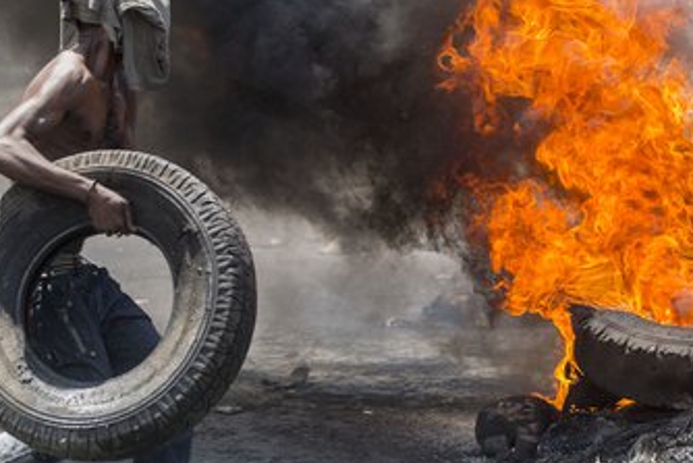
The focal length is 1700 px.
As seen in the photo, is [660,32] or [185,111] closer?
[660,32]

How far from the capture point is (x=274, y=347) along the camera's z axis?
9.60m

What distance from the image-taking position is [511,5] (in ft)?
27.8

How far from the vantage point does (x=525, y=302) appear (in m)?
7.51

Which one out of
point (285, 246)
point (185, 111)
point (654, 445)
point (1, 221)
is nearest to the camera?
point (1, 221)

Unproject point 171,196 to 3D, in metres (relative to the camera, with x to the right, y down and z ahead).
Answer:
(-0.56, -0.11, 5.43)

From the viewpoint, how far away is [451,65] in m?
8.70

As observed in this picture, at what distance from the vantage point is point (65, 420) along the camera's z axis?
533cm

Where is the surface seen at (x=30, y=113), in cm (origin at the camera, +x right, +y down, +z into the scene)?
(-104, -39, 556)

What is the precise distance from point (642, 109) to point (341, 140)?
1993 mm

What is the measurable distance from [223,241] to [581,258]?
2.57 m

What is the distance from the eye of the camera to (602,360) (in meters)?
6.94

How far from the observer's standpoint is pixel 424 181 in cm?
893

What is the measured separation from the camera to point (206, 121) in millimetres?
9698

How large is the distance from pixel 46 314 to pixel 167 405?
70 cm

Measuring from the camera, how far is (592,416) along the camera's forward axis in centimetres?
713

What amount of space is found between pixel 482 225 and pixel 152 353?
334cm

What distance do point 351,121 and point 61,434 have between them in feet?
13.6

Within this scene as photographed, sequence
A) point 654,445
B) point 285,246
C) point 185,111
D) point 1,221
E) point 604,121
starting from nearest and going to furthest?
point 1,221
point 654,445
point 604,121
point 185,111
point 285,246

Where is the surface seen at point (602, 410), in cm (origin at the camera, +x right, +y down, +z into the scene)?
(108, 75, 718)

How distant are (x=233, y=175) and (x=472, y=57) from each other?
187cm

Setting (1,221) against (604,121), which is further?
(604,121)

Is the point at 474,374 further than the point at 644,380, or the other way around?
the point at 474,374
